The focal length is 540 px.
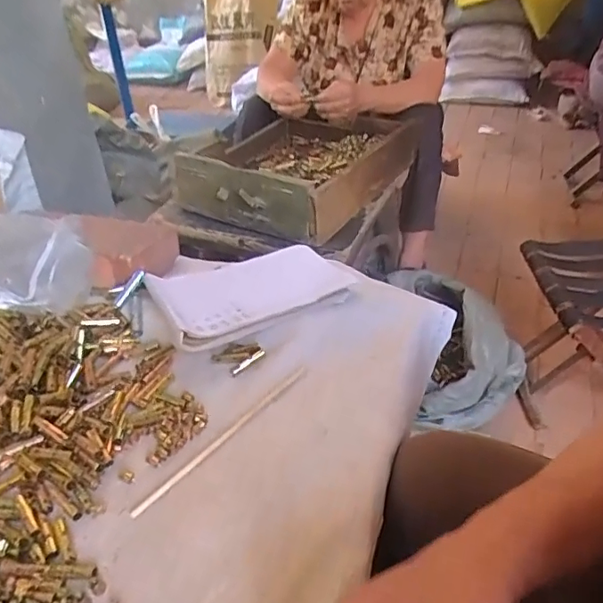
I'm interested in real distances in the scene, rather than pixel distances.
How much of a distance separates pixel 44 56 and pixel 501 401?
1057 mm

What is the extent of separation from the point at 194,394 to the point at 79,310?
0.599ft

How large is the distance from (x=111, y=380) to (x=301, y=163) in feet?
2.657

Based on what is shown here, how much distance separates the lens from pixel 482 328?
1166 millimetres

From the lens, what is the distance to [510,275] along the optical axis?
1552mm

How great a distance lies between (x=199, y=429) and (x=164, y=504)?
73 millimetres

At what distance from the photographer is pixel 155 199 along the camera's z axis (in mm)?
1318

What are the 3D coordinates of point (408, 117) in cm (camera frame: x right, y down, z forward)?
(24.9, -42.9, 126.1)

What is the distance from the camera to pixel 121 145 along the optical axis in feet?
4.493

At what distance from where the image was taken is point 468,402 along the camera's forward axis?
115.4 centimetres

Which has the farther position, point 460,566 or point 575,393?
point 575,393

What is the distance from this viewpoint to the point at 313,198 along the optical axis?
92.7 centimetres

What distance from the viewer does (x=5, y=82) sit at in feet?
2.434

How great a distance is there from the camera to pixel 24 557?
38.8 cm

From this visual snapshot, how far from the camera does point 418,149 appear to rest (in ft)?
4.254

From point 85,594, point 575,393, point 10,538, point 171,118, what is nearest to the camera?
point 85,594

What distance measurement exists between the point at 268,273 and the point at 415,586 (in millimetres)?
418

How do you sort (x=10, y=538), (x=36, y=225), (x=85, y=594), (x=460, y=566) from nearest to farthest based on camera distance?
(x=460, y=566) < (x=85, y=594) < (x=10, y=538) < (x=36, y=225)

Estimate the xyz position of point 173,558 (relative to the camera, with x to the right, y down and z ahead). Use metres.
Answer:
(-0.092, 0.184, 0.384)

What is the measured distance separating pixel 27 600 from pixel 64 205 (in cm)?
65.8

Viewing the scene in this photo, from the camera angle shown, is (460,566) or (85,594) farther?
(85,594)

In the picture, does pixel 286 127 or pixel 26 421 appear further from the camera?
pixel 286 127

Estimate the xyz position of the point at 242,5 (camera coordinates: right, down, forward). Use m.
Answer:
(-0.255, -1.283, 2.365)
